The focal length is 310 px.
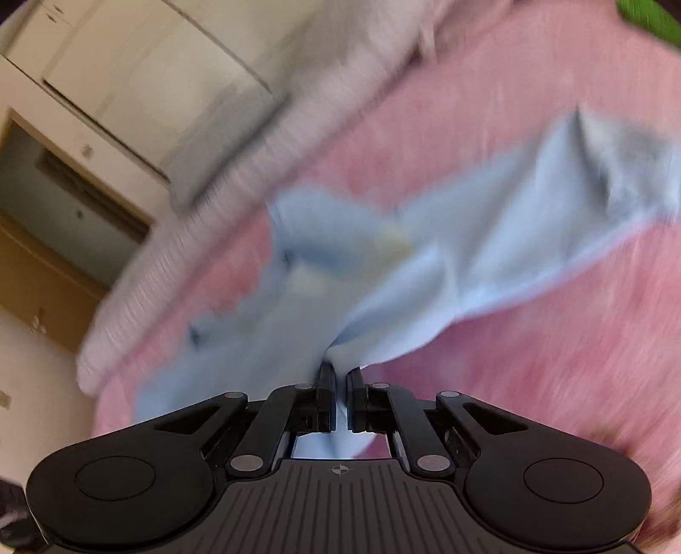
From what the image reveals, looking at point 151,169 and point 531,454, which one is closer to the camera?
point 531,454

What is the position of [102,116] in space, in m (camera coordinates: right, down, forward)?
(-1.515, -1.182, 1.396)

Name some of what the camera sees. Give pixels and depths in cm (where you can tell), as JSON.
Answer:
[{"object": "ribbed cuff", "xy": [626, 171]}, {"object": "pale grey ribbed quilt", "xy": [179, 260], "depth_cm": 73.2}]

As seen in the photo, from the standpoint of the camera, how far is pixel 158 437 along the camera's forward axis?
0.062 metres

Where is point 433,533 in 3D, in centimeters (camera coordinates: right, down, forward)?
(1.6, 3.8, 3.9)

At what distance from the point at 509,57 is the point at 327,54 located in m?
0.480

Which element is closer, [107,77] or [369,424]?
[369,424]

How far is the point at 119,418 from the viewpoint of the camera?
75.1cm

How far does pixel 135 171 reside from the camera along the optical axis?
5.597ft

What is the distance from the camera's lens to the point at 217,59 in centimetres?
146.1

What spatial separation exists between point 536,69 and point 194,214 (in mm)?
789

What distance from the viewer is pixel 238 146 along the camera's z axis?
69.9 cm

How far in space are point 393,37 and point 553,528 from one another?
77.0 centimetres

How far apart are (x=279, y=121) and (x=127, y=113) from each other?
1.666 metres

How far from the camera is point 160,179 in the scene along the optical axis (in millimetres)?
1804

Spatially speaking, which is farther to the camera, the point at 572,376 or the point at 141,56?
the point at 141,56

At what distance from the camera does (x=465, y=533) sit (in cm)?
3.8

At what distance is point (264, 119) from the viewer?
0.702 meters
